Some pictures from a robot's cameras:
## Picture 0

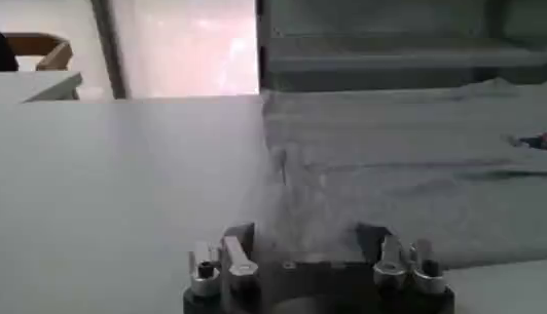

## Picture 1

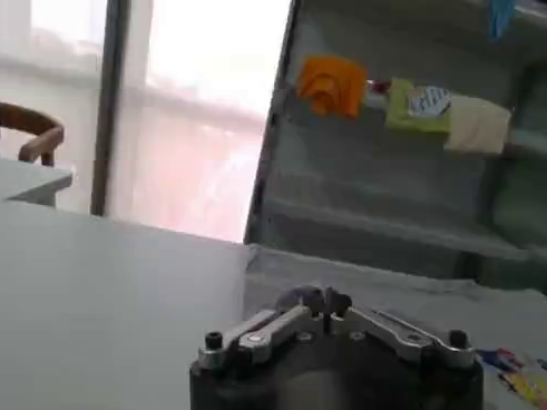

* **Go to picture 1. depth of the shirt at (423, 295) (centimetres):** 52
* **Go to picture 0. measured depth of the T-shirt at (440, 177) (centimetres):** 29
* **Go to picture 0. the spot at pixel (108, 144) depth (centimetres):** 37
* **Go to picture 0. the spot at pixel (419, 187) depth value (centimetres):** 28
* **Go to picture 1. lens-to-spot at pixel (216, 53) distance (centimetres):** 157
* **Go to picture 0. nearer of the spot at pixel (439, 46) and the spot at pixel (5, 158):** spot at pixel (5, 158)
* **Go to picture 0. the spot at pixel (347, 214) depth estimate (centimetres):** 25
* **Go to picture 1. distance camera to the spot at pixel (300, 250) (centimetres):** 151
